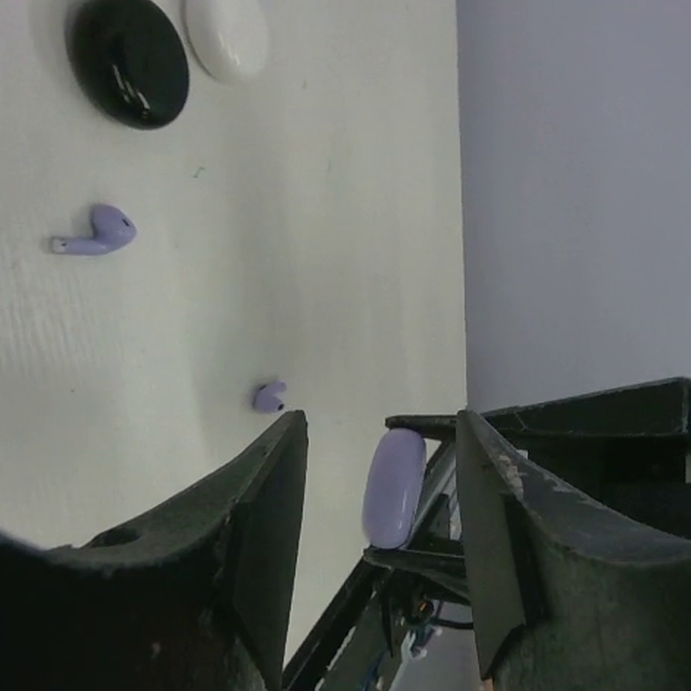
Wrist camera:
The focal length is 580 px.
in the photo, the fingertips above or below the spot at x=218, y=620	above
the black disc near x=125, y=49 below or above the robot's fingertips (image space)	above
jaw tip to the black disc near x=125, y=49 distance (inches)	6.5
